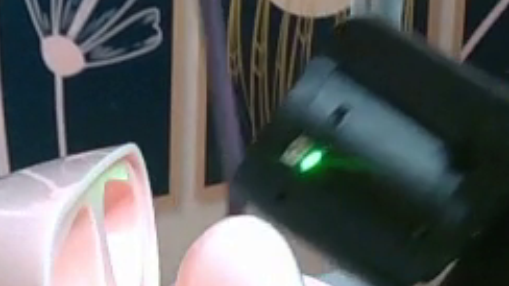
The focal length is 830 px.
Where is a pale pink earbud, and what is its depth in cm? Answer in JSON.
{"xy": [240, 278], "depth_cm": 8.5}
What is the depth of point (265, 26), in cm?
82.8
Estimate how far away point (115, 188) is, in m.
0.09
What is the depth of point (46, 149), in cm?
66.9
